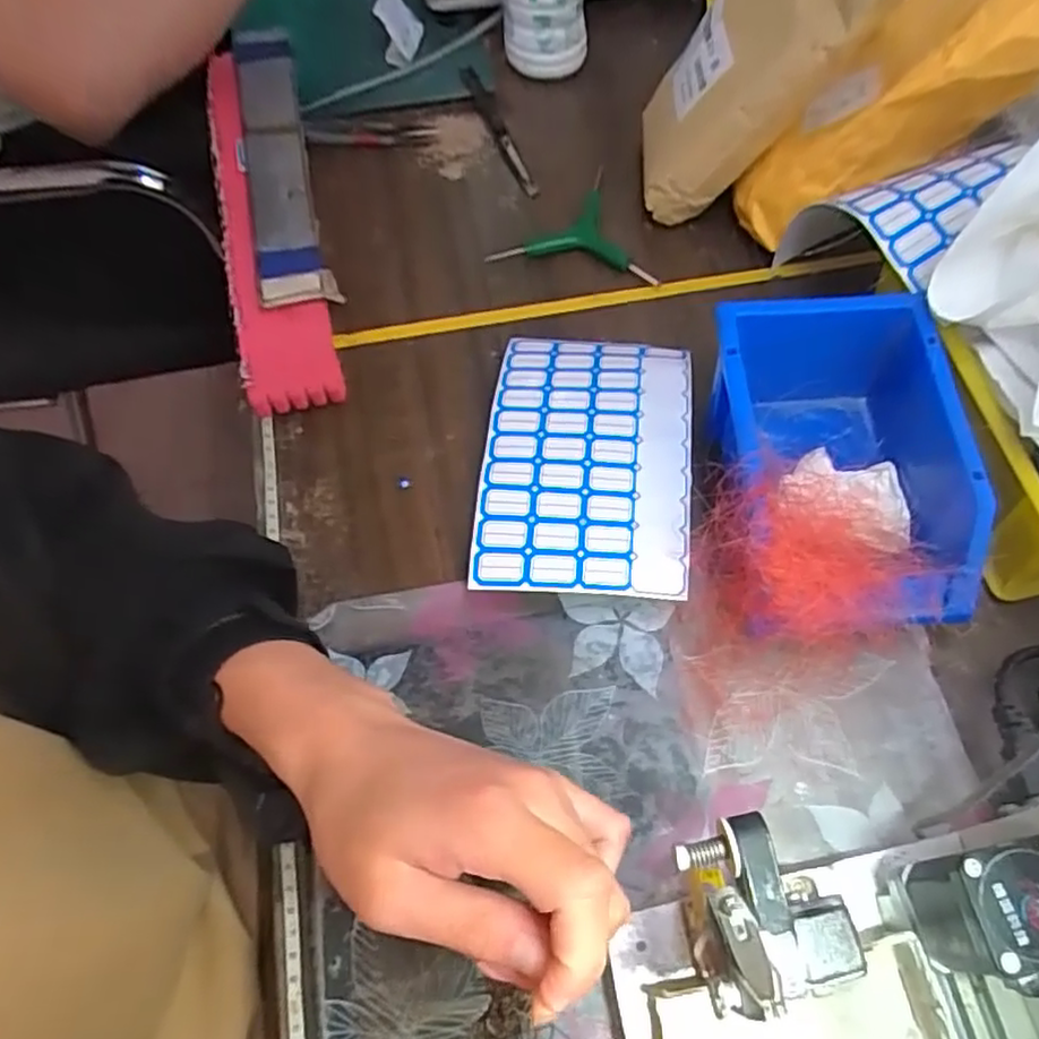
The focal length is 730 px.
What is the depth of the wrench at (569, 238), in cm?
54.0
